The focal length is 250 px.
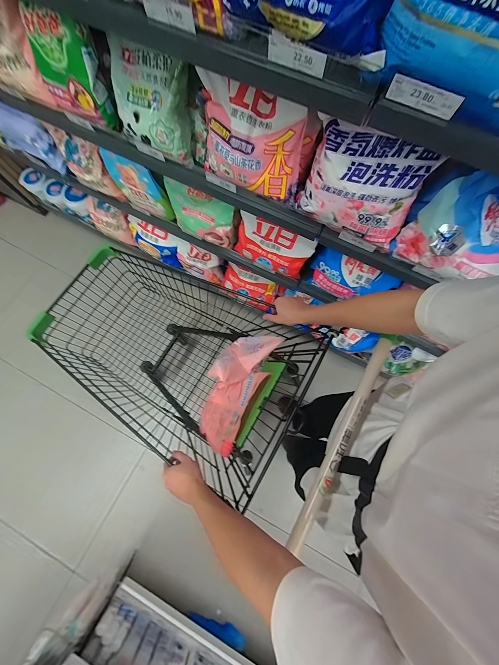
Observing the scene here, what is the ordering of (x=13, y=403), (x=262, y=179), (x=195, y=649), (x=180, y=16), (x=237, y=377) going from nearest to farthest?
(x=180, y=16) < (x=262, y=179) < (x=237, y=377) < (x=195, y=649) < (x=13, y=403)

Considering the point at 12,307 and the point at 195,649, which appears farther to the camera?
the point at 12,307

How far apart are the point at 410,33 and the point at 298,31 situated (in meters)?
0.156

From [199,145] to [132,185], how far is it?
1.244 feet

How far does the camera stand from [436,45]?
32.0 cm

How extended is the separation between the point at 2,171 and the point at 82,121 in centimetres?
108.9

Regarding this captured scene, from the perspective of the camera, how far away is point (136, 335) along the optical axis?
3.317 feet

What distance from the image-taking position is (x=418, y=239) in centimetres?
59.8

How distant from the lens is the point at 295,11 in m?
0.354

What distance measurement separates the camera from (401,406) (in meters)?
0.522

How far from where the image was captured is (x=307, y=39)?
380 millimetres

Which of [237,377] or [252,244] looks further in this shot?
[252,244]

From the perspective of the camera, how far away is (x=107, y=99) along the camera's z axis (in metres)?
0.739

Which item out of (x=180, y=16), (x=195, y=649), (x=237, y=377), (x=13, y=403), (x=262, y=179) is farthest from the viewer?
(x=13, y=403)

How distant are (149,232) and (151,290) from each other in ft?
1.575

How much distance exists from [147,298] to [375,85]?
93.1cm

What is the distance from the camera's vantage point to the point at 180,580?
130.9cm

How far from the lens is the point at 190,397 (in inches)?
39.18

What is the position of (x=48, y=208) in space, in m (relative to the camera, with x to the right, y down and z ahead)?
(-1.296, -0.798, 1.628)

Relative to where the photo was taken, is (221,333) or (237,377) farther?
(221,333)

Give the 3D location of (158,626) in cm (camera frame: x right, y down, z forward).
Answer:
(-33.7, 109.3, 93.7)

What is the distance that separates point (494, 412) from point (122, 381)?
3.220 ft

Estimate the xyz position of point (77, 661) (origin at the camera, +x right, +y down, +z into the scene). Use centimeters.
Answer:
(-47.9, 91.5, 70.2)
